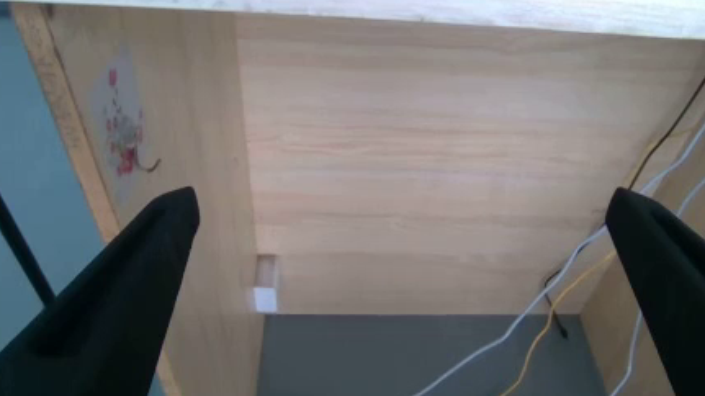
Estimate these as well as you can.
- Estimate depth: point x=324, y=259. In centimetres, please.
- roughly 105.6 cm
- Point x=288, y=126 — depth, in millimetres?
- roughly 844 mm
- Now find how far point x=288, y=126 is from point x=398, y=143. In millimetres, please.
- roughly 177 mm
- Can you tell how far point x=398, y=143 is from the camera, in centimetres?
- roughly 87.7 cm
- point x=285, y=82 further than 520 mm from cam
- yep
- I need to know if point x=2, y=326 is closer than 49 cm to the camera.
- nope
